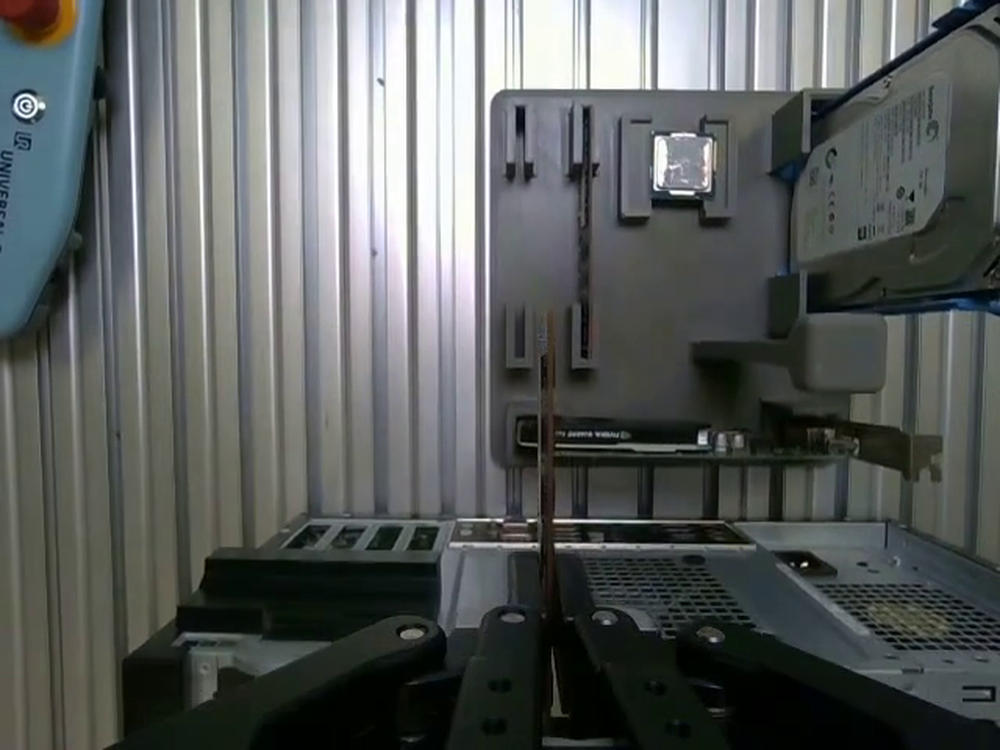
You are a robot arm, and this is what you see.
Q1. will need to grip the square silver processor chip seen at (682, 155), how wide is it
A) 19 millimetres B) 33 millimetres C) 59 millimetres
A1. B)

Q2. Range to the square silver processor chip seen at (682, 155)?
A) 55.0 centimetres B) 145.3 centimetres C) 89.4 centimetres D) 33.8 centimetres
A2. D)

